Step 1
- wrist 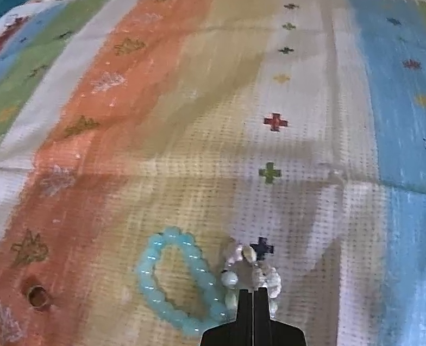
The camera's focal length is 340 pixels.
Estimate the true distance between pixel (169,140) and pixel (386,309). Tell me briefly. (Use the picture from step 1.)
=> Somewhere around 210 mm.
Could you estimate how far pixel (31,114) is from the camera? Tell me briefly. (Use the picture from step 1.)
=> 348 mm from the camera.
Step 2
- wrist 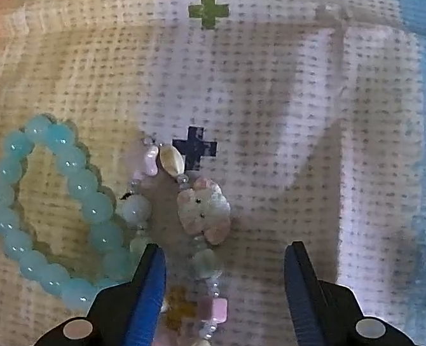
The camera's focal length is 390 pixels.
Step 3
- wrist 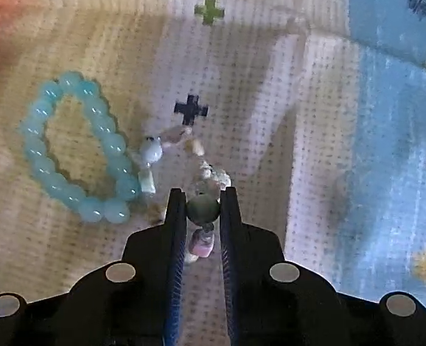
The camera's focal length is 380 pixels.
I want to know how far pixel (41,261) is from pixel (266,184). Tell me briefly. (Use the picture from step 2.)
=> I get 87 mm.
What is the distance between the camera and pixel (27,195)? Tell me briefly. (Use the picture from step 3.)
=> About 166 mm from the camera.
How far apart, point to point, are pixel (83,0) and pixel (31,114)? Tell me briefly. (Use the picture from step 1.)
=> Somewhere around 323 mm.
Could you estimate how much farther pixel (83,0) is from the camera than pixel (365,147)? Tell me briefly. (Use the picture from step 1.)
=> 292 mm more distance.
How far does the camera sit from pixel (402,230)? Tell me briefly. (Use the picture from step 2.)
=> 121 mm from the camera.
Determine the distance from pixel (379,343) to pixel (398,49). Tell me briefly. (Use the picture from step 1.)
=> About 324 mm, straight-line.
